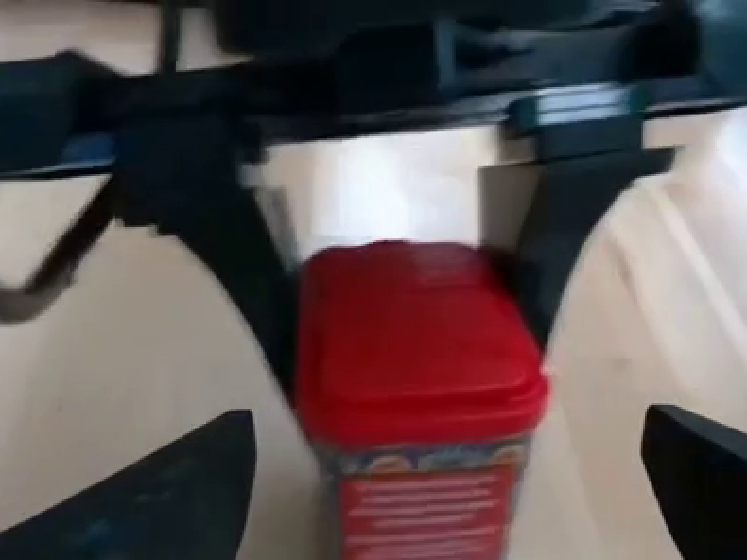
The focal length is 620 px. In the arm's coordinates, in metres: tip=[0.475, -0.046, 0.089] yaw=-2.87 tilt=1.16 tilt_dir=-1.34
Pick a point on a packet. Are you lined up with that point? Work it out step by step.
Packet: pixel (416, 445)
Where the gripper would land if it went straight down: (431, 498)
Gap right in the picture ~ -0.004 m
Gap up in the picture ~ 0.003 m
Picture right, in the arm's axes = (cos(yaw), sin(yaw)) = (cos(-2.87), sin(-2.87)) = (-0.963, -0.268)
Picture up, in the arm's axes = (-sin(yaw), cos(yaw)) = (0.268, -0.963)
Move = gap right * picture right + gap up * picture up = -0.004 * (-0.963, -0.268) + 0.003 * (0.268, -0.963) = (0.005, -0.002) m
Target = tip + move = (0.475, -0.046) + (0.005, -0.002) = (0.480, -0.048) m
Length of the move = sqrt(0.005**2 + (-0.002)**2) = 0.005 m
Lined up (within 0.02 m)? 0.005 < 0.02, so yes
